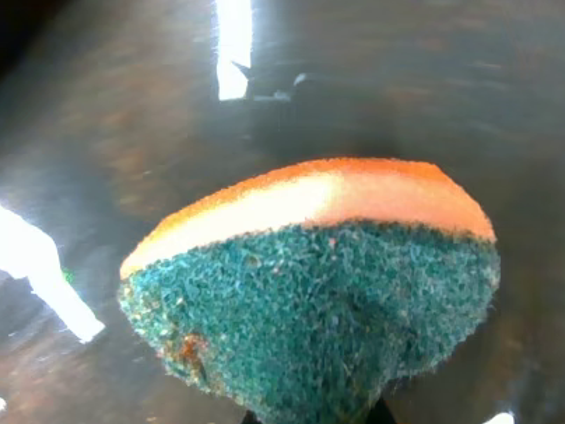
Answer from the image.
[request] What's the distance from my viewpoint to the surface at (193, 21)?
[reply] It's roughly 9.5 cm from the lens.
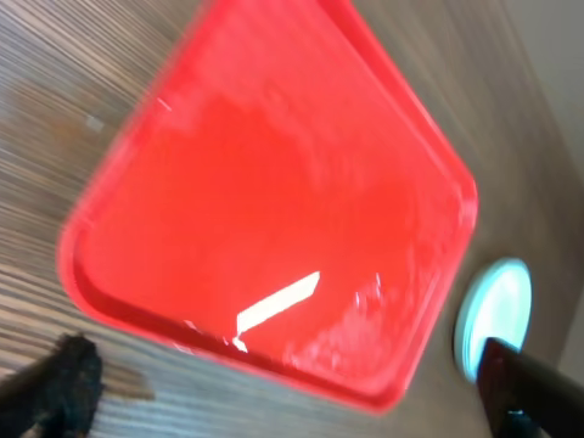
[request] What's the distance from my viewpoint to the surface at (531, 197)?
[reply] It's roughly 63.9 cm from the lens.
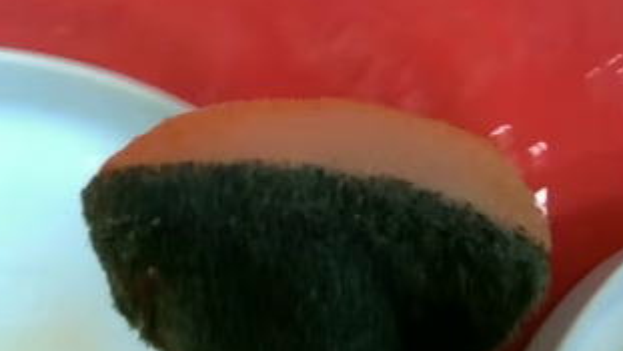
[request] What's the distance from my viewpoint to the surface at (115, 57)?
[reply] It's roughly 13.9 cm from the lens.
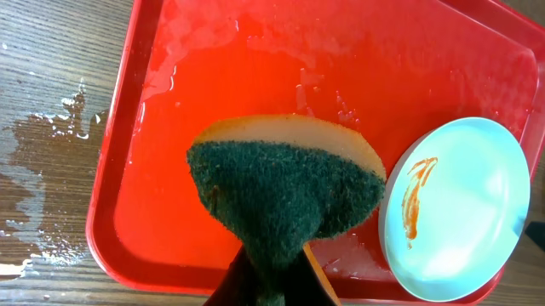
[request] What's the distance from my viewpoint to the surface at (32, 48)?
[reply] It's roughly 16.9 cm from the lens.
